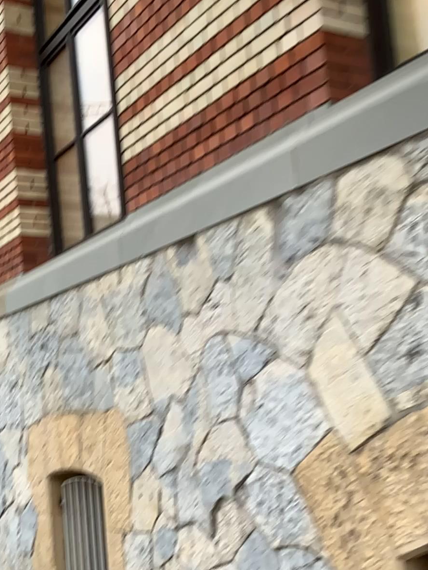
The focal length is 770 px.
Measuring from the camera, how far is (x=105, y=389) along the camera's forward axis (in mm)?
4453

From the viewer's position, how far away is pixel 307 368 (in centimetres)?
283

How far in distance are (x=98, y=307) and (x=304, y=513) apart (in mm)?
2020

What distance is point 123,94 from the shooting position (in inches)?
175

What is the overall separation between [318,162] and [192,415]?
4.52 feet

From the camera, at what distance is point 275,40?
3213mm

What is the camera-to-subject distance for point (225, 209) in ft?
10.9

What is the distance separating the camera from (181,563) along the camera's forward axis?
366cm

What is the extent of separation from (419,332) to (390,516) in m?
0.63

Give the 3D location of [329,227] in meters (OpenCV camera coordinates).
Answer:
(0.41, -0.20, 2.76)

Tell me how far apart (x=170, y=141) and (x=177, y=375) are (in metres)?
1.19

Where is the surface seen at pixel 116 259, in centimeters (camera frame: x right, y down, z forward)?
(-54, -14, 426)

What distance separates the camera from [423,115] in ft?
7.82

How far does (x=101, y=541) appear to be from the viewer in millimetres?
4602

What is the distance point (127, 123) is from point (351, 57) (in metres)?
1.77

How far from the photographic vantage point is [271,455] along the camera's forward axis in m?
3.02

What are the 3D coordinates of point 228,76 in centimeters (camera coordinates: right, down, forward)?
(7, -94, 351)
